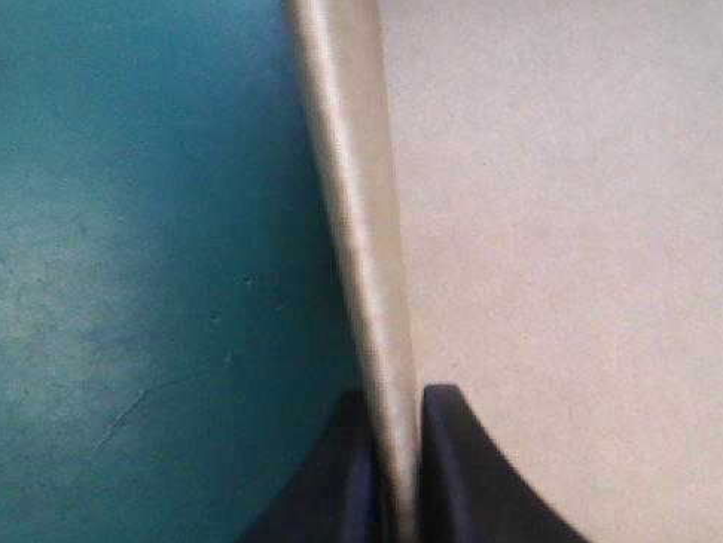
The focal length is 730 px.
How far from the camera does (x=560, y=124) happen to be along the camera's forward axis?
181mm

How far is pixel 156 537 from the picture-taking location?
0.20 m

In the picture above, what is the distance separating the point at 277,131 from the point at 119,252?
0.159ft

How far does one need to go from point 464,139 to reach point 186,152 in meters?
0.07

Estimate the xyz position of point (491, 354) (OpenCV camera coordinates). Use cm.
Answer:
(3.4, 2.2, 19.2)

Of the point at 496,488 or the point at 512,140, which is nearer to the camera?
the point at 496,488

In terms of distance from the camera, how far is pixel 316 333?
188mm

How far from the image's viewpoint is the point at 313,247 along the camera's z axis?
0.599 feet

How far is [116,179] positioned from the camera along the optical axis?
17.8cm

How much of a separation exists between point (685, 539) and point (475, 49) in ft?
0.48

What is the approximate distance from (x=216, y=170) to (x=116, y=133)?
0.079ft

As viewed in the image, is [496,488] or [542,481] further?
[542,481]

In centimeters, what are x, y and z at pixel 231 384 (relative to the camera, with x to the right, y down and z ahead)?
(-3.3, 2.9, 19.1)

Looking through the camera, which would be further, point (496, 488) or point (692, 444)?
point (692, 444)

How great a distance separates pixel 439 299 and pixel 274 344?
0.04m

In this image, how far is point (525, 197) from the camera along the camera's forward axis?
184mm

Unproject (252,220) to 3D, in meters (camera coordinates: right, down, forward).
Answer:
(-0.027, -0.012, 0.181)

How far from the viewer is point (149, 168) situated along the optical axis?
17.7 centimetres

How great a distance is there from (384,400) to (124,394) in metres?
0.11

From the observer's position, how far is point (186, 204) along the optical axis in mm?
179

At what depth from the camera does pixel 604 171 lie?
183 mm
